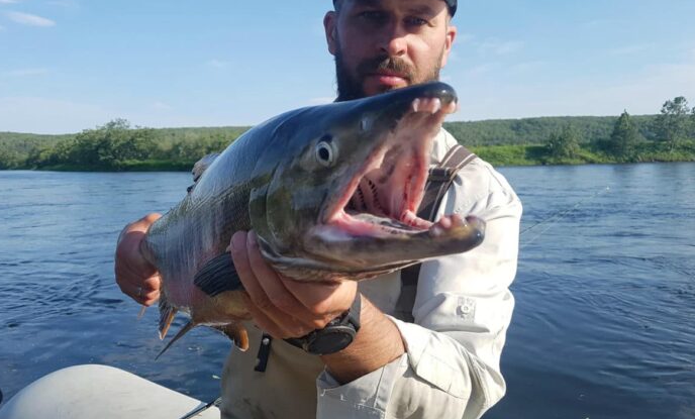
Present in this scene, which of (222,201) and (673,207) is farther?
(673,207)

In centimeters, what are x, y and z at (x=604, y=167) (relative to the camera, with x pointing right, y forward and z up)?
(2806, 6531, 463)

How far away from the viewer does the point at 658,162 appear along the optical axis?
7519cm

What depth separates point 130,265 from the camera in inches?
151

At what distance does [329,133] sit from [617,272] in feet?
43.8

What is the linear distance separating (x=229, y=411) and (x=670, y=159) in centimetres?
8500

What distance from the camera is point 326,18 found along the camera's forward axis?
13.3 ft

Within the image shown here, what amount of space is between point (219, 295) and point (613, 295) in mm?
11078

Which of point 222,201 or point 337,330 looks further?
point 222,201

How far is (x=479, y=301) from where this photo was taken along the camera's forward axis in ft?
8.32

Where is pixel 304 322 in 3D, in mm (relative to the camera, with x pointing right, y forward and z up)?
(-144, 2026, -380)

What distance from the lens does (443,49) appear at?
140 inches

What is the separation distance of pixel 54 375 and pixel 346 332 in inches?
159

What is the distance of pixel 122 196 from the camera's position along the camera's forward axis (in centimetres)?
3494

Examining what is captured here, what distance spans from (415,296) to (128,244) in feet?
6.79

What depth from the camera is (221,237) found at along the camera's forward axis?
2.44 m

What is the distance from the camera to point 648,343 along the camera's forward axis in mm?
9282

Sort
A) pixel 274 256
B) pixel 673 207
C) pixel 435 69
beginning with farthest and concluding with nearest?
1. pixel 673 207
2. pixel 435 69
3. pixel 274 256

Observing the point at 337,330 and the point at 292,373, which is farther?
the point at 292,373

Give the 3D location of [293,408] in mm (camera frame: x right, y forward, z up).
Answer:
(-254, 2838, -936)

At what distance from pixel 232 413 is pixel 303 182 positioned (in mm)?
1778

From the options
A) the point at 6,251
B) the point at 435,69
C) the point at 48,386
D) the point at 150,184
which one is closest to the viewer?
the point at 435,69

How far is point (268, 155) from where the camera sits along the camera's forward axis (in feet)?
7.12
